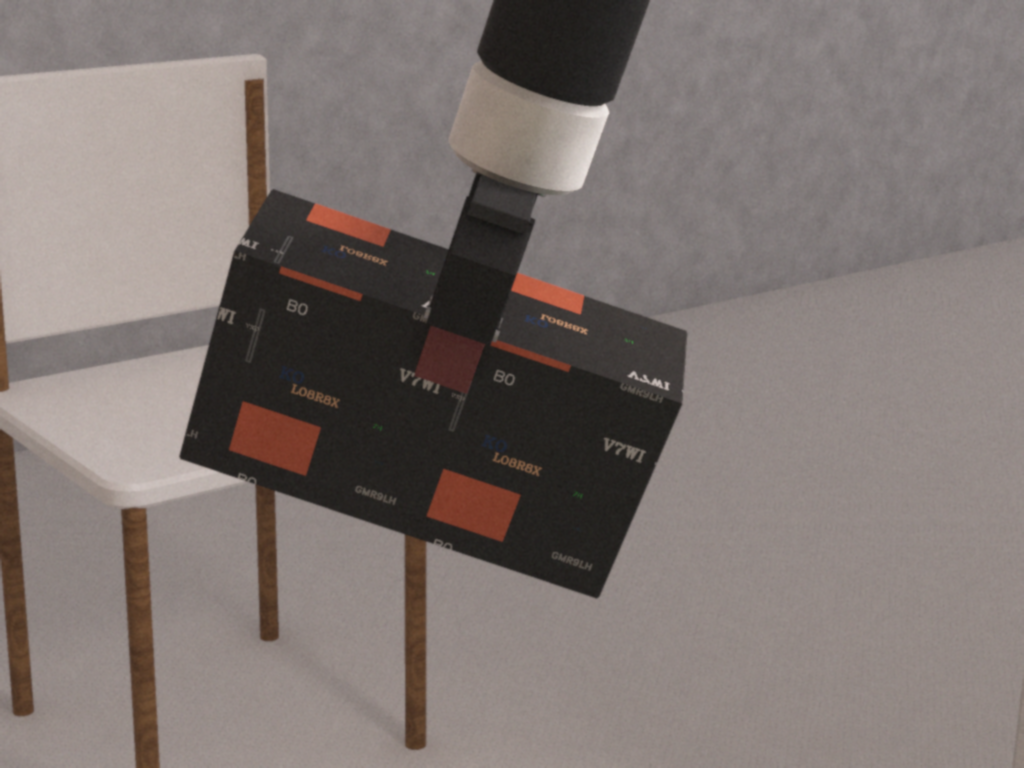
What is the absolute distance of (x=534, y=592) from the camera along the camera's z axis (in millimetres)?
2812

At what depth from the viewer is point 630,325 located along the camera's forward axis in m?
0.752

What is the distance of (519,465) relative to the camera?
0.732 metres

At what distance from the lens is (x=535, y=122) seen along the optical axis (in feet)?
2.244

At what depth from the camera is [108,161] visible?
2.293 m

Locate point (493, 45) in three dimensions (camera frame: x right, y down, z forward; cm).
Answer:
(-0.7, -12.9, 68.5)

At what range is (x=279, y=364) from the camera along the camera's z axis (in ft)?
2.370

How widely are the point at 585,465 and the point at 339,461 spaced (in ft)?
0.333

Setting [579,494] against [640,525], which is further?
[640,525]

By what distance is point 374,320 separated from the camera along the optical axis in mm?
708

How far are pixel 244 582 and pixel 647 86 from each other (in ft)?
5.664

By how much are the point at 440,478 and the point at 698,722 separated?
5.804 ft

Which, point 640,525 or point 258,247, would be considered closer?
point 258,247

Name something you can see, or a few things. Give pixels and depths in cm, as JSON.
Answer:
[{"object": "box", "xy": [417, 443], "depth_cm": 73.3}]

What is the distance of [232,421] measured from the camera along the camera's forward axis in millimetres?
738

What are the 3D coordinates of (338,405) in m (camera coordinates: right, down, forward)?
(-0.070, 0.009, 0.728)

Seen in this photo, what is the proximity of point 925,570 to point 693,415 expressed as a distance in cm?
78.8
